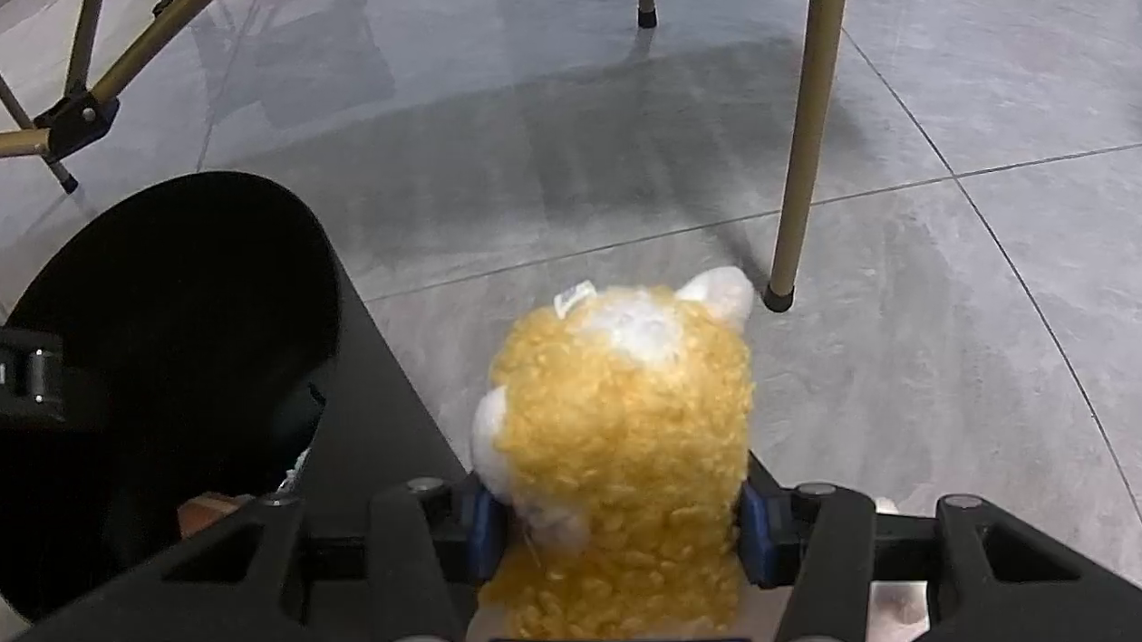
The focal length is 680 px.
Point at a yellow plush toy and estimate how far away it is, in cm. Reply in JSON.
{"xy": [612, 415], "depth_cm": 10.1}
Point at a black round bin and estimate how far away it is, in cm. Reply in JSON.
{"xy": [219, 321], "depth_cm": 34.0}
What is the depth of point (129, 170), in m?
0.695
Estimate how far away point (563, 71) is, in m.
0.721
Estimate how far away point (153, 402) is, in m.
0.327
